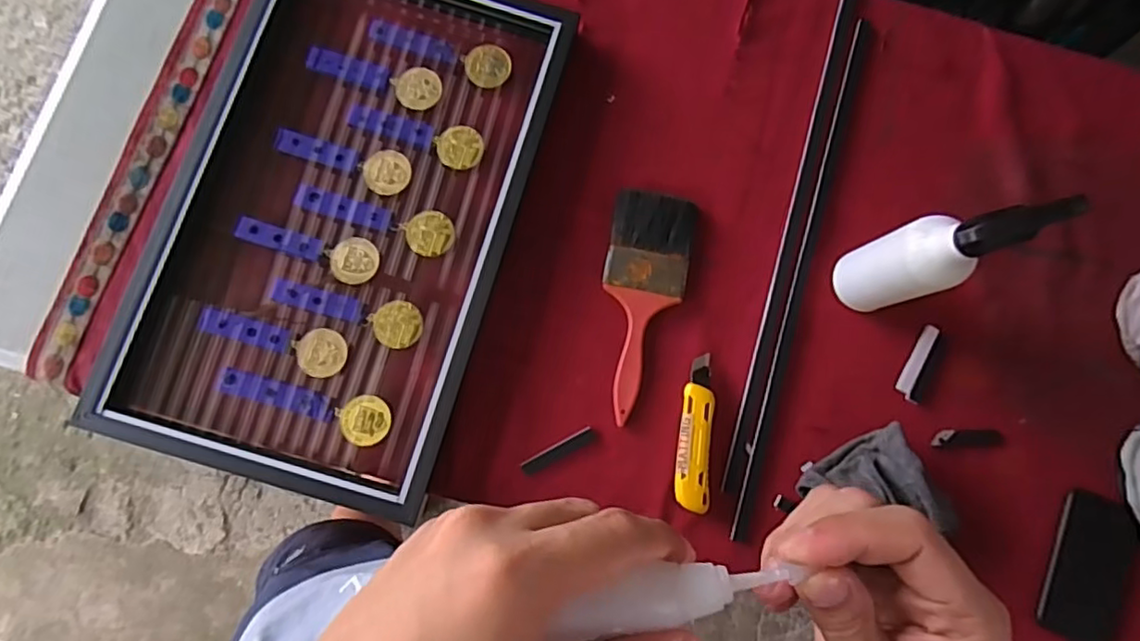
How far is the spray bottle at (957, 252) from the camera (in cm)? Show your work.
Edge pixels: (831, 281), (1088, 207)
Actual span across the line of sight ≈ 24.9 cm
Span in pixels = √((1088 - 831)² + (281 - 207)²) = 267 px
Focal length ≈ 610 px
Distance from the camera = focal length · actual span / span in pixels = 610 · 24.9 / 267 = 56.9 cm
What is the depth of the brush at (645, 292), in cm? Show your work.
Edge pixels: (661, 193), (617, 426)
Actual span across the line of sight ≈ 25.5 cm
Span in pixels = √((661 - 617)² + (426 - 193)²) = 237 px
Distance from the camera = focal length · actual span / span in pixels = 610 · 25.5 / 237 = 65.6 cm
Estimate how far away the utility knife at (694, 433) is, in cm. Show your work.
Edge pixels: (699, 356), (690, 511)
Actual span across the line of sight ≈ 16.2 cm
Span in pixels = √((699 - 690)² + (511 - 356)²) = 155 px
Distance from the camera = focal length · actual span / span in pixels = 610 · 16.2 / 155 = 63.8 cm
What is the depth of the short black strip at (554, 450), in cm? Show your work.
Edge pixels: (522, 471), (596, 431)
Actual span across the line of sight ≈ 8.8 cm
Span in pixels = √((596 - 522)² + (471 - 431)²) = 84 px
Distance from the camera = focal length · actual span / span in pixels = 610 · 8.8 / 84 = 63.9 cm
